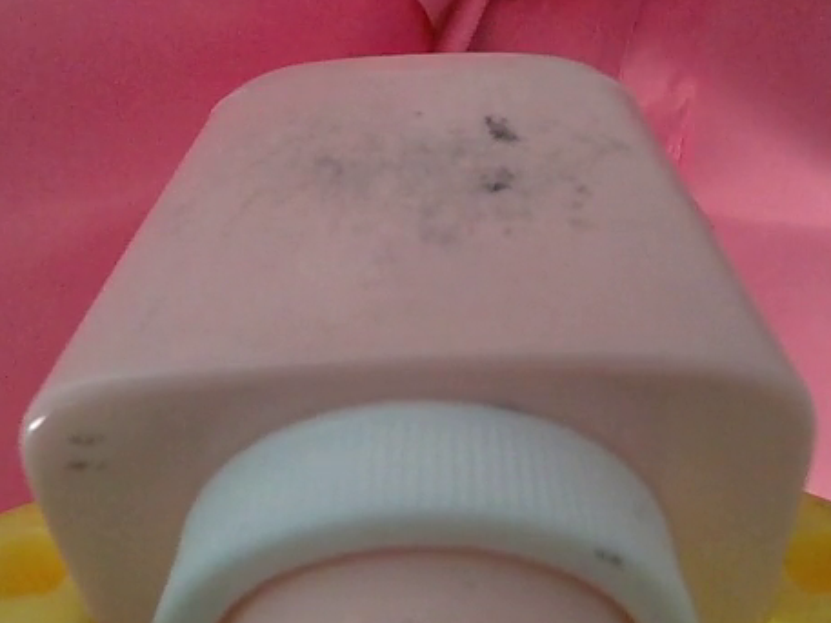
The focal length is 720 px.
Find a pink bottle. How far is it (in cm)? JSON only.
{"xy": [422, 380], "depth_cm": 5.1}
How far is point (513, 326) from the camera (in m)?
0.053
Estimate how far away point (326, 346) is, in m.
0.051
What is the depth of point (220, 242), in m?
0.062
